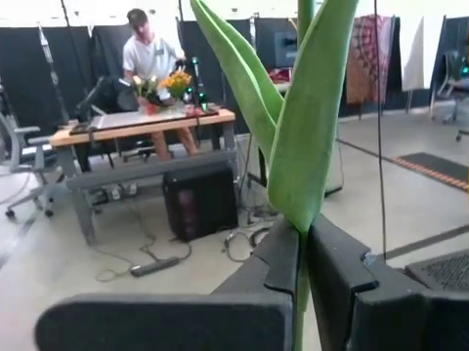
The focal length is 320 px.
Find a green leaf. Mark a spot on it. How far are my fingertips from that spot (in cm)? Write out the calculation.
Where the fingertips would meet: pixel (300, 234), depth ≈ 11.0 cm
Green leaf: pixel (306, 125), depth ≈ 8.8 cm
Forward = object depth - fingertip depth = 8.8 - 11.0 = -2.2 cm
Right of the fingertips ≈ 0.0 cm
Down from the fingertips ≈ -3.4 cm
Distance = sqrt(forward^2 + right^2 + down^2) = sqrt((-2.2)^2 + 0.0^2 + (-3.4)^2) = 4.0 cm
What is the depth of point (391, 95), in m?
5.564
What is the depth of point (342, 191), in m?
3.018
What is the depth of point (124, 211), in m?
2.923
